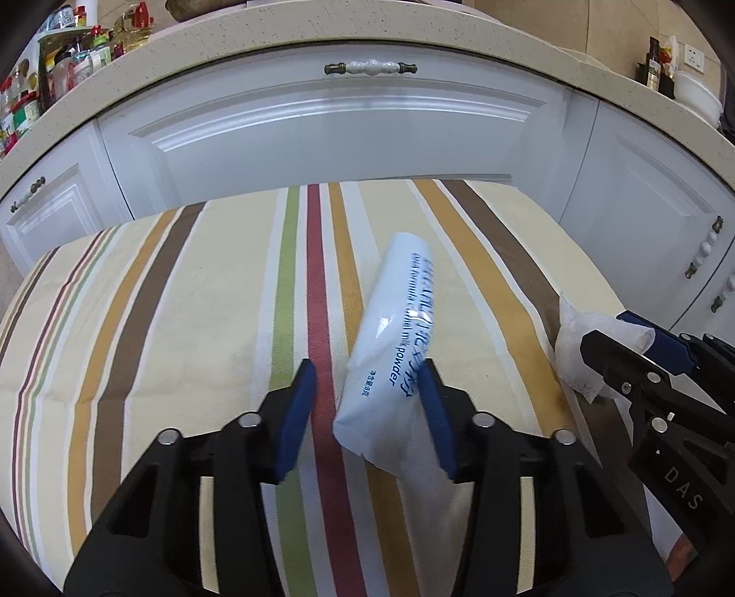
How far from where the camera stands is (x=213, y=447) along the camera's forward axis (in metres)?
0.07

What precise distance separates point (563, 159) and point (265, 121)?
56.1 centimetres

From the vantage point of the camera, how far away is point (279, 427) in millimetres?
76

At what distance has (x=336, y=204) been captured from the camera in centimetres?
24.4

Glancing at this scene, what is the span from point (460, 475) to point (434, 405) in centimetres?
3.2

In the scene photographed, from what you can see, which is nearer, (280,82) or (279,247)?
(279,247)

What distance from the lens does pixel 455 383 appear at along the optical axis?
13.2cm

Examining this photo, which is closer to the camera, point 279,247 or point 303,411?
point 303,411

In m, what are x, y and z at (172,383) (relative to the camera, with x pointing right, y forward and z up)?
(-0.111, 0.127, -0.049)

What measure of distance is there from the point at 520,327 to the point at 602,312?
0.278 feet

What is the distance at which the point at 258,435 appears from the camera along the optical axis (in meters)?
0.07

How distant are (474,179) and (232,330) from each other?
47.5 cm

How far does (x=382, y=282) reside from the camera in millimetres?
150

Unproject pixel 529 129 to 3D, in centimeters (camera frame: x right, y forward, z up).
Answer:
(29.6, 39.3, 30.7)

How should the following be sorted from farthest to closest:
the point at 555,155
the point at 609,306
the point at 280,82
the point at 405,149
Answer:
the point at 555,155
the point at 405,149
the point at 280,82
the point at 609,306

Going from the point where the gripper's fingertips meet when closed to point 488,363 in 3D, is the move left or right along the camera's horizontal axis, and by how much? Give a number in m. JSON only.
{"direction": "right", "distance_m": 0.064}

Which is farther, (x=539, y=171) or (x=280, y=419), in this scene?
(x=539, y=171)

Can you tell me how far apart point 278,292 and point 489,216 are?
19.1 centimetres

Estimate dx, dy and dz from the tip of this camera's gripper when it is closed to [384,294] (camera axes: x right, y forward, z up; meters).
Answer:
(0.008, 0.013, 0.036)

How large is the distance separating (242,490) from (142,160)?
43.6 cm

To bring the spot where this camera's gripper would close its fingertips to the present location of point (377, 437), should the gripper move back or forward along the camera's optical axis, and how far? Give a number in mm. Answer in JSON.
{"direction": "back", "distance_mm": 28}

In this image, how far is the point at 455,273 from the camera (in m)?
0.18

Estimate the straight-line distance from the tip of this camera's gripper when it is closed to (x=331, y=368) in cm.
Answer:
2.0

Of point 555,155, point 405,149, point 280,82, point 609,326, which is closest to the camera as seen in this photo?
point 609,326

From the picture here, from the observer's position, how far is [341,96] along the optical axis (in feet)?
0.99

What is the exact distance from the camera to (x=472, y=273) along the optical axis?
18.5 cm

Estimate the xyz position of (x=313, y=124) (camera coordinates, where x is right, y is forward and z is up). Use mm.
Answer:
(-74, 322, 229)
